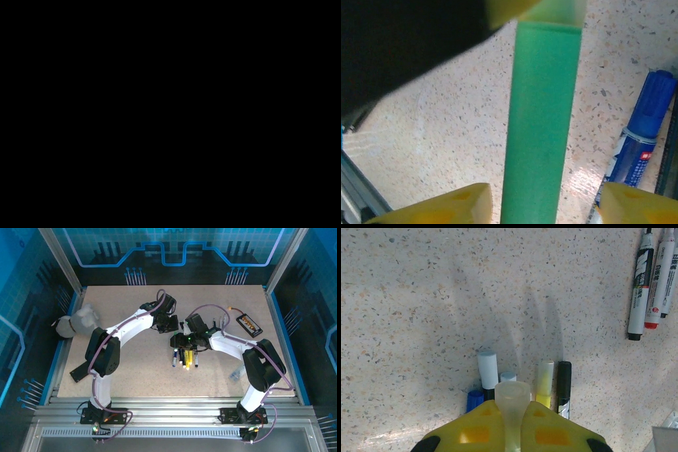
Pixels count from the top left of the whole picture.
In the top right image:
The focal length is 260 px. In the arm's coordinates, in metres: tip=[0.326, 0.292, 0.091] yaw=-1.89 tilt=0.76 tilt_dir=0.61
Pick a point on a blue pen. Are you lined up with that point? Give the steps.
Blue pen: pixel (636, 130)
Spot straight below the gripper: (545, 195)
Gap right in the image ≈ 0.012 m
Gap up in the image ≈ 0.017 m
Image right, in the arm's axes = (cos(yaw), sin(yaw)) = (cos(-1.89), sin(-1.89)) = (-0.314, -0.949)
Image up, in the arm's axes = (-sin(yaw), cos(yaw)) = (0.949, -0.314)
Move = gap right × image right + gap up × image up = 0.012 × (-0.314, -0.949) + 0.017 × (0.949, -0.314) = (0.012, -0.017) m
Goal = tip + move = (0.326, 0.292) + (0.012, -0.017) = (0.338, 0.275) m
Length of the move = √(0.012² + (-0.017)²) = 0.021 m
Lined up (within 0.02 m)? 0.021 ≥ 0.02, so no
